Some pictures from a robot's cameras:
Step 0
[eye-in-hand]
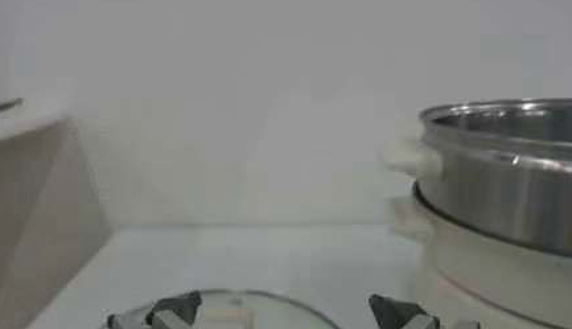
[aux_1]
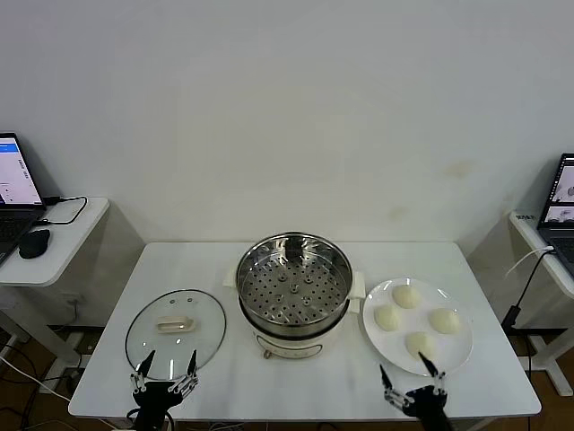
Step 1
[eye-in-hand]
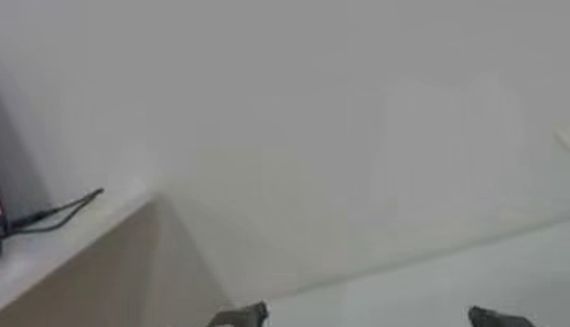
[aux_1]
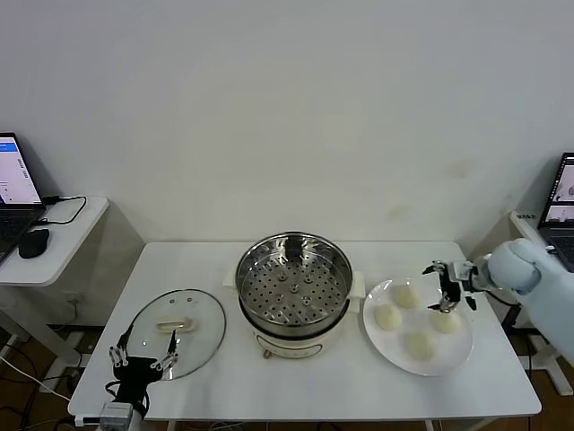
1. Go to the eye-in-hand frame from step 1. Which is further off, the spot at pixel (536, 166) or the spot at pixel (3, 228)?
the spot at pixel (3, 228)
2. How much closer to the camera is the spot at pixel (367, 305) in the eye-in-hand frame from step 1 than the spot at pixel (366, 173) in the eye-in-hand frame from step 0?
10.1 centimeters
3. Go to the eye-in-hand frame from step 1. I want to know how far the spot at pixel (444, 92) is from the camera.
approx. 63.0 centimeters
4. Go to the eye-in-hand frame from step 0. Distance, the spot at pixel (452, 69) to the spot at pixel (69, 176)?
approx. 64.5 centimeters
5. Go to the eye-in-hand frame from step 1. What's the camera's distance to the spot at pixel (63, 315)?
approx. 81.3 centimeters
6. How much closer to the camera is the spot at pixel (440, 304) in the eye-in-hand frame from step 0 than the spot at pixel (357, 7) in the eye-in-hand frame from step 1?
23.5 centimeters
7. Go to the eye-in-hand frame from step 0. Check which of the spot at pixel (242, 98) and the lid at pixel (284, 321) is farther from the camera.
the spot at pixel (242, 98)
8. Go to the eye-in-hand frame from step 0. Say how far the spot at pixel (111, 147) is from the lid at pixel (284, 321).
approx. 42.7 centimeters
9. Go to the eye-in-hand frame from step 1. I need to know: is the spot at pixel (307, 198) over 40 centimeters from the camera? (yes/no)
yes
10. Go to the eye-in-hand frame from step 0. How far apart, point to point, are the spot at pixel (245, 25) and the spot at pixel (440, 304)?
approx. 47.8 centimeters
